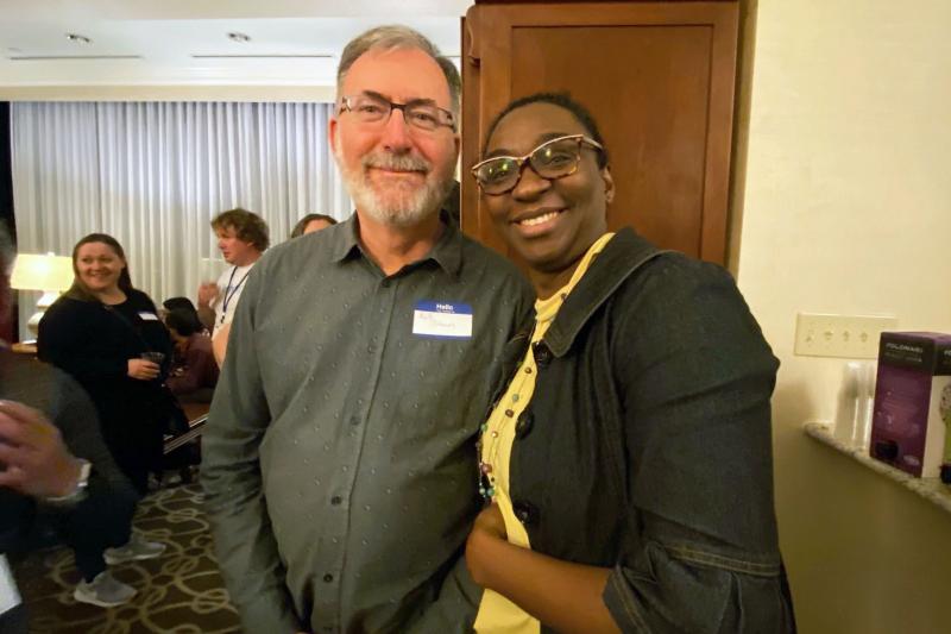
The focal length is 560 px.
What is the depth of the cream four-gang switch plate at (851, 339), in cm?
163.2
